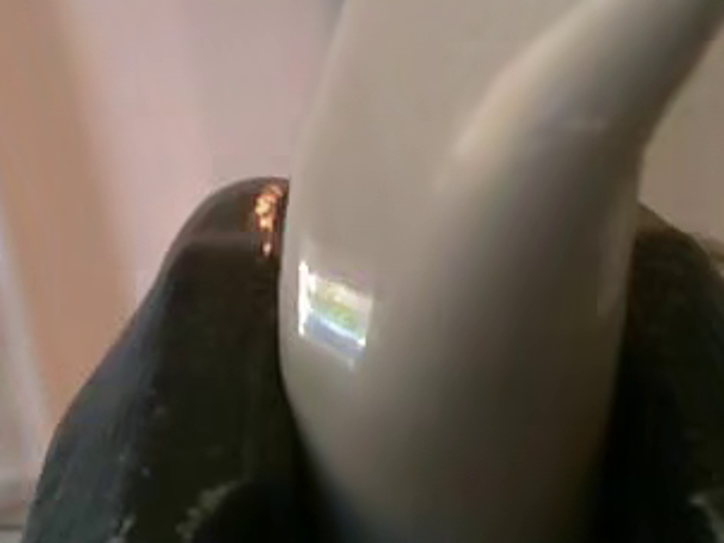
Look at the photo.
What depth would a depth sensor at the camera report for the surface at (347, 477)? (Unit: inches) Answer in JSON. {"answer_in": 2.4}
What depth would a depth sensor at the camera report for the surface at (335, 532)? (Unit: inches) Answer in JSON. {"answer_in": 2.5}
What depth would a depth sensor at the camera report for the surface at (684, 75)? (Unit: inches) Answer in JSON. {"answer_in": 2.4}
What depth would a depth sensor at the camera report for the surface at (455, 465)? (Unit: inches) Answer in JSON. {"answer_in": 2.3}
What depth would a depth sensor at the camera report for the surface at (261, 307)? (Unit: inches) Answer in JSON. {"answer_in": 2.6}
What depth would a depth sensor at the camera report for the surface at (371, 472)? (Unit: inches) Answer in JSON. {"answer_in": 2.3}
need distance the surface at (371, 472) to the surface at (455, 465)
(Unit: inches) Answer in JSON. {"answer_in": 0.2}
